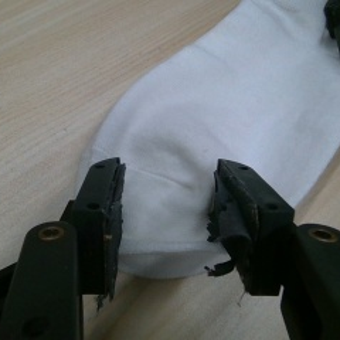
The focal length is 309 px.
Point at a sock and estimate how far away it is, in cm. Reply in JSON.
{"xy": [239, 115], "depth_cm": 13.1}
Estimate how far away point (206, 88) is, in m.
0.134
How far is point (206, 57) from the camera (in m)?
0.144
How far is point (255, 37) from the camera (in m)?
0.159
